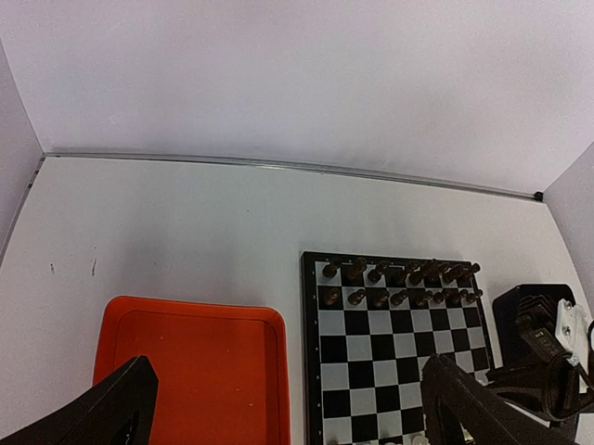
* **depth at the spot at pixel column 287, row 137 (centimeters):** 48.8
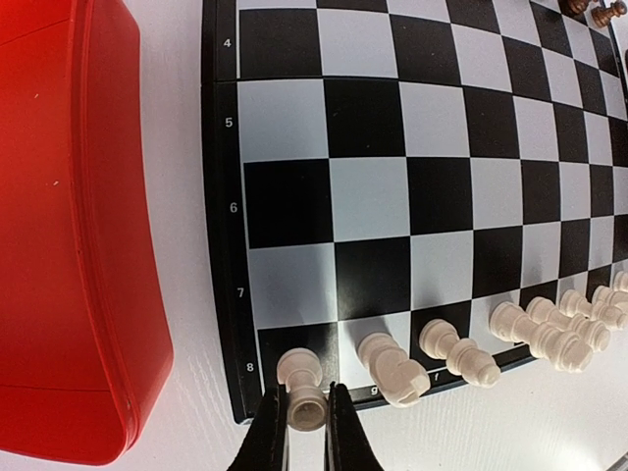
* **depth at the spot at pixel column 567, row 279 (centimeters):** 14.6
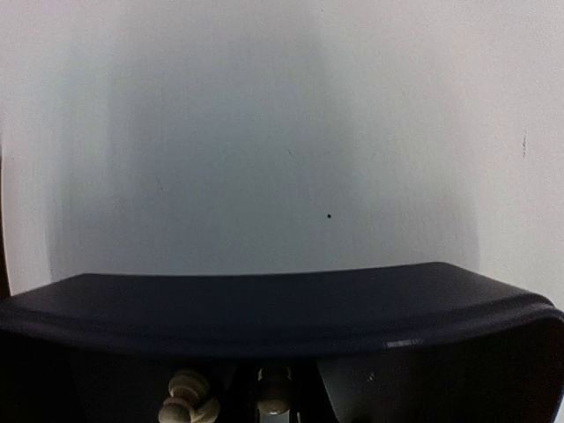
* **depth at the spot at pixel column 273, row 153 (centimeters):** 11.0
